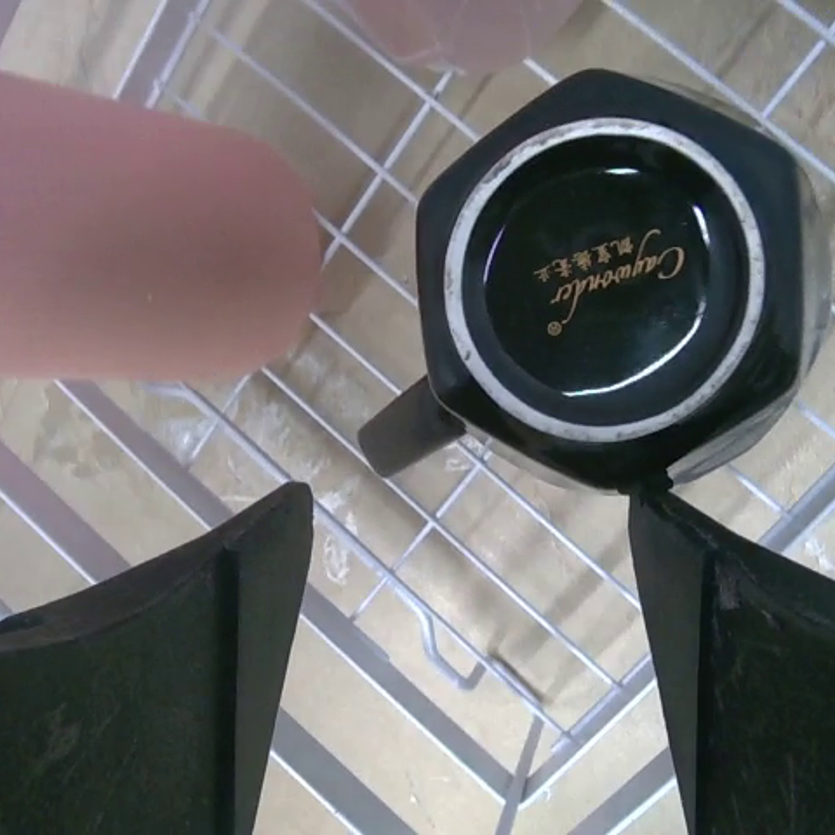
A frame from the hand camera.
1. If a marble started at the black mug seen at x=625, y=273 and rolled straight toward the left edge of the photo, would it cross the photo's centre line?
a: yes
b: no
a
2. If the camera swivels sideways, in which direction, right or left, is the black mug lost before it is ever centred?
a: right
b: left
b
